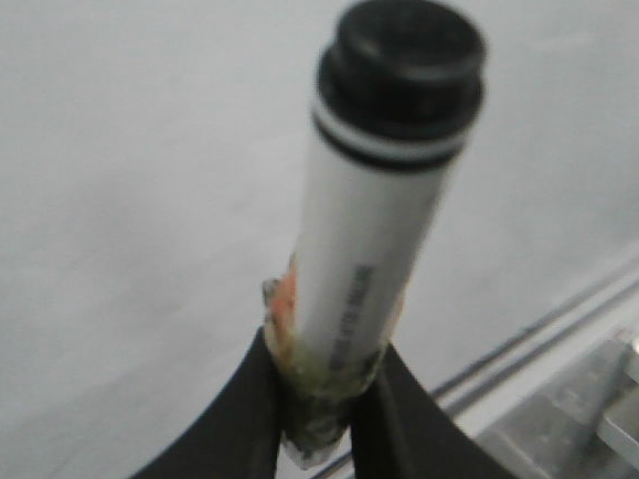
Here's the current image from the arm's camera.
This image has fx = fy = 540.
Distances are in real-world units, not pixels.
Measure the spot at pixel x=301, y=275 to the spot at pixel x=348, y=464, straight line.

About 156 mm.

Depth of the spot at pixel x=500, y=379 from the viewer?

About 293 mm.

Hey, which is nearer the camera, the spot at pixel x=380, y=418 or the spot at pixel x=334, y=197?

The spot at pixel x=334, y=197.

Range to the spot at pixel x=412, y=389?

About 89 mm.

